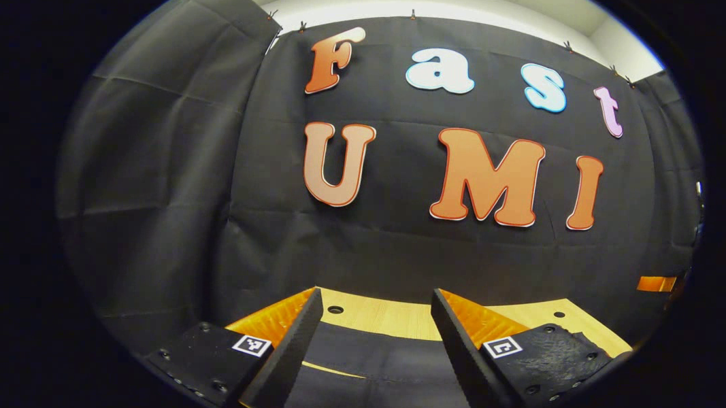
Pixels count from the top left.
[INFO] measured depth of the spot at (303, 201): 93 centimeters
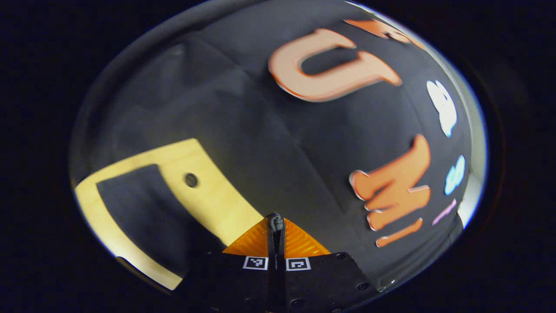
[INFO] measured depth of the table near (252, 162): 56 centimeters
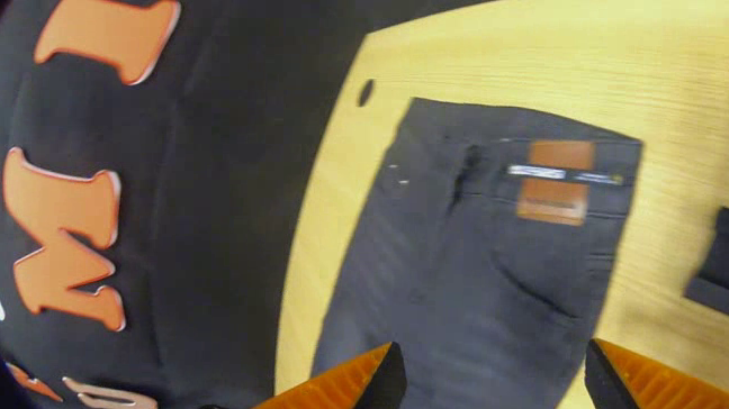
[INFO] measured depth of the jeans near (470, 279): 26 centimeters
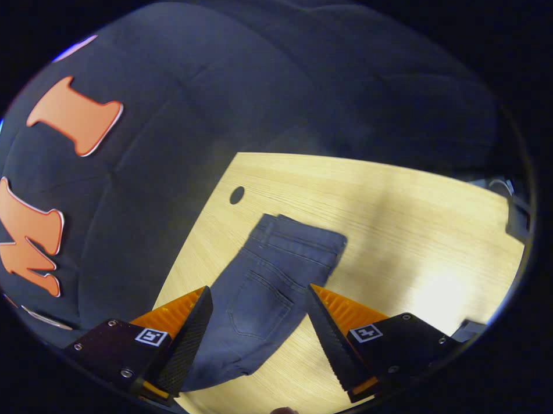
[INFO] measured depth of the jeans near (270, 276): 29 centimeters
